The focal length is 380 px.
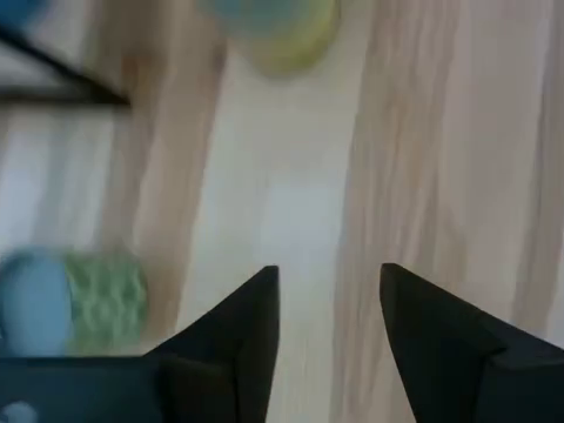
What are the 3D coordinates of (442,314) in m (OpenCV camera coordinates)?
(0.031, 0.020, 0.072)

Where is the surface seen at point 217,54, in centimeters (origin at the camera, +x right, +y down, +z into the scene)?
(-4.0, -9.9, 24.2)

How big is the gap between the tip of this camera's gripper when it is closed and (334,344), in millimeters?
101

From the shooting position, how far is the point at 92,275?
21.2 cm

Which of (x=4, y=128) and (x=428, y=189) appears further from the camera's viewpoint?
(x=4, y=128)

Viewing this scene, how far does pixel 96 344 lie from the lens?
0.206 meters

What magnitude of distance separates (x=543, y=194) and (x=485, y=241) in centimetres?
3.4

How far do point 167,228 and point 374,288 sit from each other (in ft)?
0.429

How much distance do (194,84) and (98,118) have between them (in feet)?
0.255

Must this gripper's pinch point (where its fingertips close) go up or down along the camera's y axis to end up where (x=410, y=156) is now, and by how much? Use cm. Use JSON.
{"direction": "up", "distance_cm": 4.9}

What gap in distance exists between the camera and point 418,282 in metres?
0.090

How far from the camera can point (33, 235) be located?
276 mm

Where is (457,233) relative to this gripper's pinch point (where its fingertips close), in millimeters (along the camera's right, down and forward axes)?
(72, -10, 74)

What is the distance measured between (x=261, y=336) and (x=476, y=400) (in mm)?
40

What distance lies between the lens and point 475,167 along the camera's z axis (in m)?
0.184

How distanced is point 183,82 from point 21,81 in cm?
10.0

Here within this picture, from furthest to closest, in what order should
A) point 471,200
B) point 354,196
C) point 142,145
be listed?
1. point 142,145
2. point 354,196
3. point 471,200

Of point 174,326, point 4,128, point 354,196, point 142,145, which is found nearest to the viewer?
point 354,196

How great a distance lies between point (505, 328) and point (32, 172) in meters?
0.316

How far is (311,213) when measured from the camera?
20.9 centimetres

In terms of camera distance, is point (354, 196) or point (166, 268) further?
point (166, 268)

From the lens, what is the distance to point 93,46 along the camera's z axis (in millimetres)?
229

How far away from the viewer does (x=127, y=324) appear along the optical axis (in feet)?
0.734

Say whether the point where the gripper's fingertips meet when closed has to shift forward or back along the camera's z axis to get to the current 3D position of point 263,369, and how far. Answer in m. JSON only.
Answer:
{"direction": "back", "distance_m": 0.029}

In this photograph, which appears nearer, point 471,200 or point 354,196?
point 471,200

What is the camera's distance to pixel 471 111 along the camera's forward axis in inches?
7.39

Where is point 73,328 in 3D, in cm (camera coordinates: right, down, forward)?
(-10.4, 5.8, 19.1)
